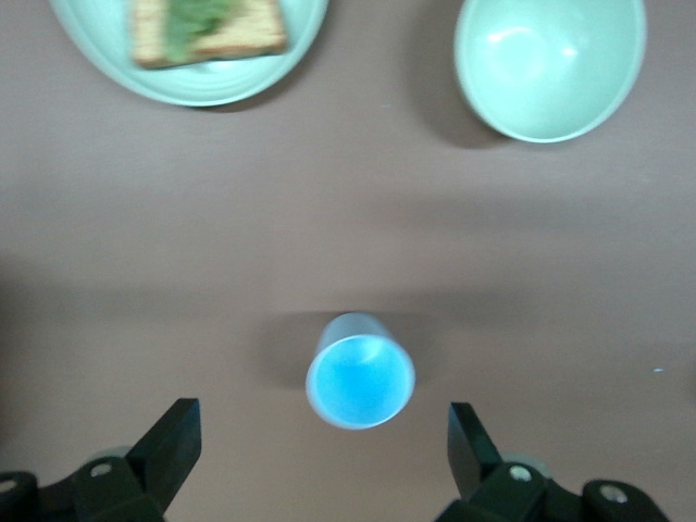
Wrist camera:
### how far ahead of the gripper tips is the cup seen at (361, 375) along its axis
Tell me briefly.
Around 8.5 inches forward.

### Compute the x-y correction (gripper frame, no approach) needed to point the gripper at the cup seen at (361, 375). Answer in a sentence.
Shift 0.8 inches to the right and 2.3 inches down.

